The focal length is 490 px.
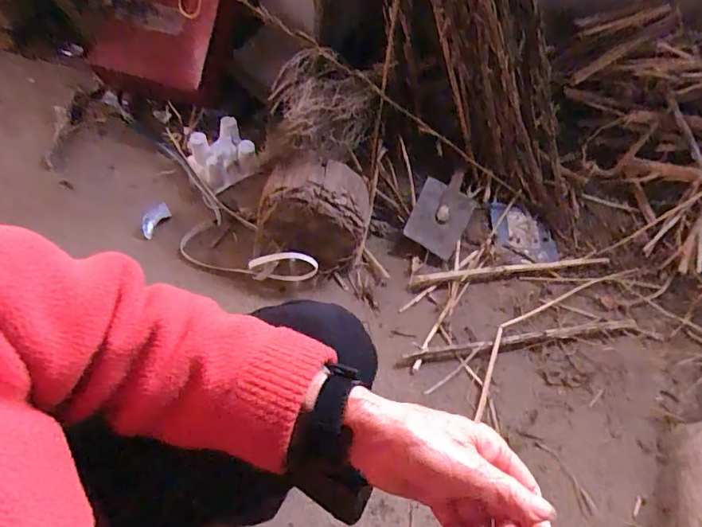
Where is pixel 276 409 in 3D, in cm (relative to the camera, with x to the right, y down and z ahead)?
(-4.8, 9.4, 31.7)

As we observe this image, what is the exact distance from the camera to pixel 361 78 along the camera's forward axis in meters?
0.842

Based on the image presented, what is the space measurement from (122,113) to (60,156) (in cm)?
15.9

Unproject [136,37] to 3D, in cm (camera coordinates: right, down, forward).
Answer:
(-48.7, -51.2, 111.2)

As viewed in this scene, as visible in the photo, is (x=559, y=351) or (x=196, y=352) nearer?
(x=196, y=352)

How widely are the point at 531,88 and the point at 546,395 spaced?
1.988ft

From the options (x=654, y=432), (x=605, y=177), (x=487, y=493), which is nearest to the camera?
(x=487, y=493)

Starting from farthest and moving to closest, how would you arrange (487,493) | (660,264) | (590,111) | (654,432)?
(590,111)
(660,264)
(654,432)
(487,493)

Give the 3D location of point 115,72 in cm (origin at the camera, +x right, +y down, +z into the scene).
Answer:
(-52.1, -42.3, 108.1)

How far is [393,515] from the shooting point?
717mm

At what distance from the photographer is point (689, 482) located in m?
0.712

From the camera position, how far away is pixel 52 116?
1.079 meters

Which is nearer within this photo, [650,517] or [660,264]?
[650,517]

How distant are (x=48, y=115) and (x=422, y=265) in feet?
2.891

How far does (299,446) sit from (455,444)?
0.344ft

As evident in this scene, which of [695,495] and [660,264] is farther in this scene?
[660,264]

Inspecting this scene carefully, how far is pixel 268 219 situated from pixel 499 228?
17.86 inches

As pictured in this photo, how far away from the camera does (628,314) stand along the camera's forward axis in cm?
88.7

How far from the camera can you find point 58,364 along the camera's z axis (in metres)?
0.293

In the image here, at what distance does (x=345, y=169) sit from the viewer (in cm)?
82.1

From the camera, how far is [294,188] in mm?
803

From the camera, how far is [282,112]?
2.550 feet

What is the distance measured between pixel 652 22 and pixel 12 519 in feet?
4.067
